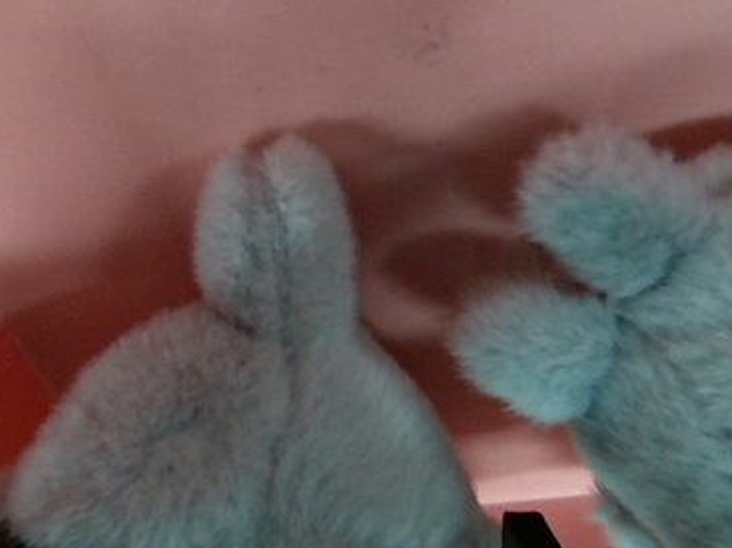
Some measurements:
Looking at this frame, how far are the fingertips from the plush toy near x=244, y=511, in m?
The gap is 0.042 metres.
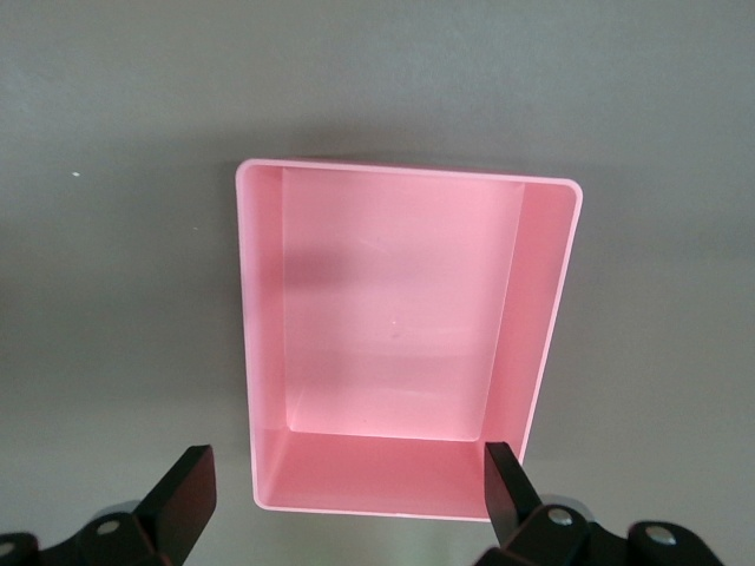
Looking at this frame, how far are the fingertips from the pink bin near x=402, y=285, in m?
The gap is 0.290 metres.
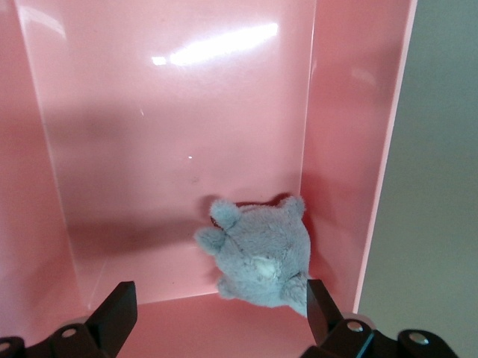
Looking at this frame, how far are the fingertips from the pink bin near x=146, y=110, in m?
The gap is 0.149 metres.
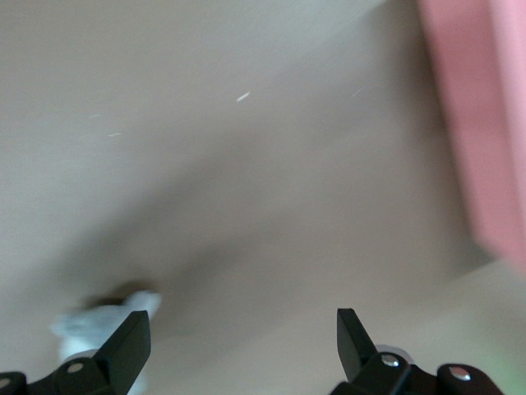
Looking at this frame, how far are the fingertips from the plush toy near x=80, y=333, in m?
The gap is 0.329 metres.
